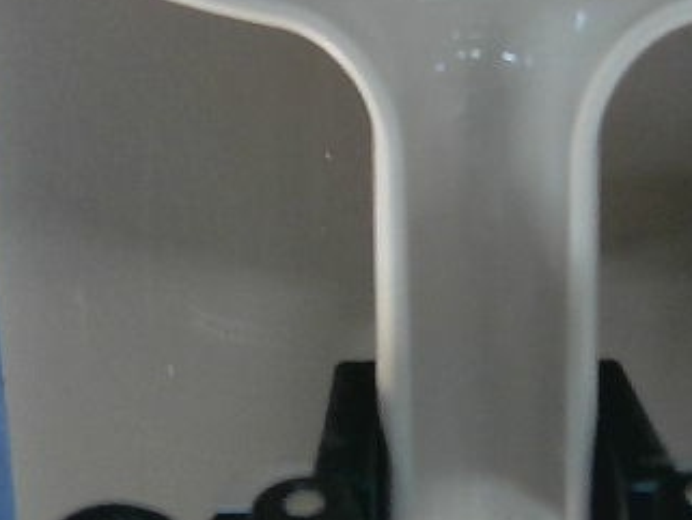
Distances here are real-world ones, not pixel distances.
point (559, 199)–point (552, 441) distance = 3.5 centimetres
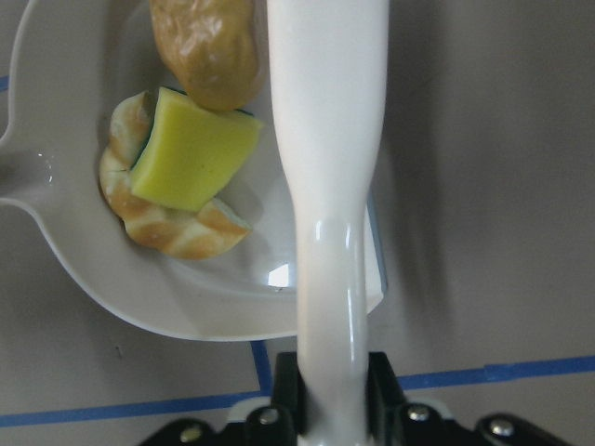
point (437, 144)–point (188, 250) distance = 15.1 centimetres
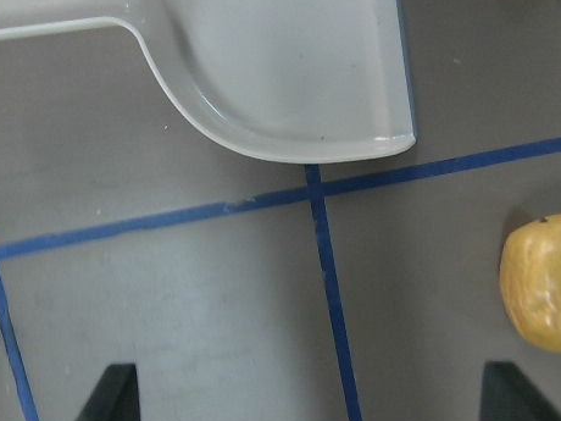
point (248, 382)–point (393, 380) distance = 10.3 centimetres
